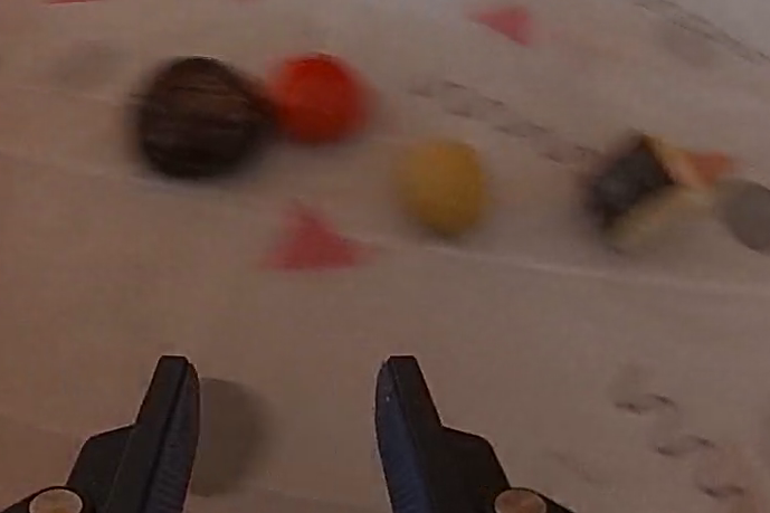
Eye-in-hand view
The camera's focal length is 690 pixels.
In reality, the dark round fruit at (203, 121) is forty-one millimetres wide.
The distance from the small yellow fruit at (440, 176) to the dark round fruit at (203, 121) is seventy-two millimetres.
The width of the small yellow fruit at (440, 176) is twenty-five millimetres.
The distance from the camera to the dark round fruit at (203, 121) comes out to two hundred six millimetres.
